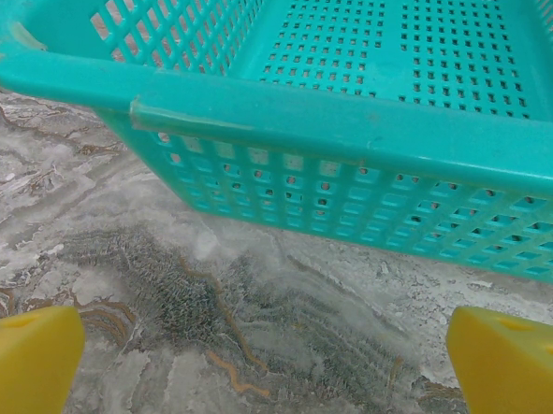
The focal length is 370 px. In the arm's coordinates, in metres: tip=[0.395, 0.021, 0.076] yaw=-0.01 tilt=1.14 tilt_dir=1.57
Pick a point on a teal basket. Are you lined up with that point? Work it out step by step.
Teal basket: at (328, 143)
Where the gripper would land if lowered vertically: (267, 382)
Gap right in the picture ~ 0.015 m
Gap up in the picture ~ 0.023 m
Picture right, in the arm's axes = (cos(yaw), sin(yaw)) = (cos(-0.01), sin(-0.01)) = (1.000, -0.010)
Picture up, in the arm's axes = (-sin(yaw), cos(yaw)) = (0.010, 1.000)
Move = gap right * picture right + gap up * picture up = 0.015 * (1.000, -0.010) + 0.023 * (0.010, 1.000) = (0.015, 0.023) m
Target = tip + move = (0.395, 0.021) + (0.015, 0.023) = (0.410, 0.044) m
Distance to move = sqrt(0.015**2 + 0.023**2) = 0.027 m
Lined up (within 0.02 m)? 0.027 >= 0.02, so no
